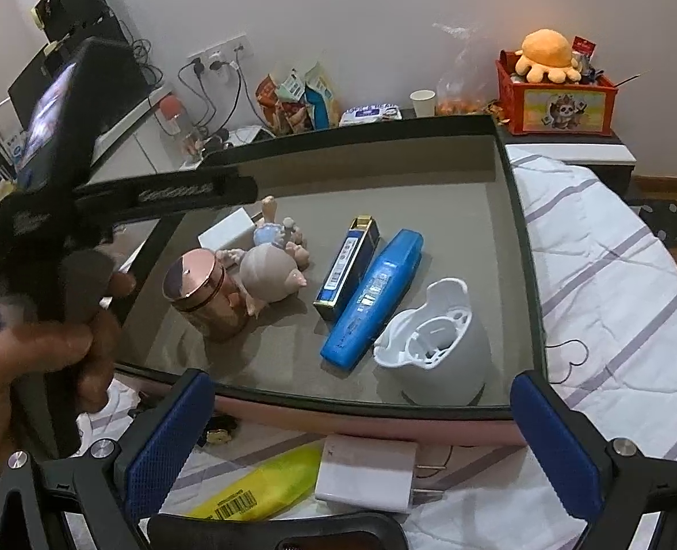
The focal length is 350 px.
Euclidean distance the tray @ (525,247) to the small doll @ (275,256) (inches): 6.1
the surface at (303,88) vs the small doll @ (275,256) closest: small doll @ (275,256)
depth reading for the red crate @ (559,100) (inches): 28.5
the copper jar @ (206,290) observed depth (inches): 8.5
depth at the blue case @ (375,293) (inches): 8.6
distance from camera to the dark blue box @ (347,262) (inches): 9.2
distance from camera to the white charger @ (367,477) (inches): 5.9
